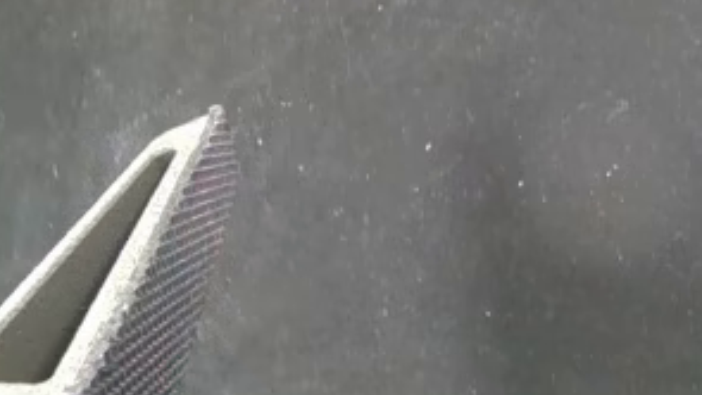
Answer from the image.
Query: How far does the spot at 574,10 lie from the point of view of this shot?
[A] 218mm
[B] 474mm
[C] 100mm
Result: [A] 218mm
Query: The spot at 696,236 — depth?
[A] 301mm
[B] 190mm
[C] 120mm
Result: [B] 190mm
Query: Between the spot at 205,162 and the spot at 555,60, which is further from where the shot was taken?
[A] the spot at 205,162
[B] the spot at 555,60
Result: [B] the spot at 555,60
